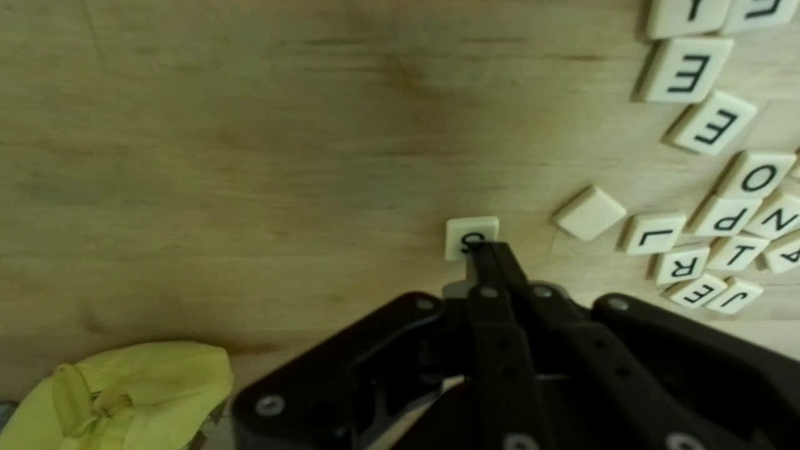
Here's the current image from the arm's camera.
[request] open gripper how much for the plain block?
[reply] 0.020 meters.
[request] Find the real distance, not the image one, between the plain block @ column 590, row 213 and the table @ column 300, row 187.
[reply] 0.102 meters.
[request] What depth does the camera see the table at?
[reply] 0.149 meters.
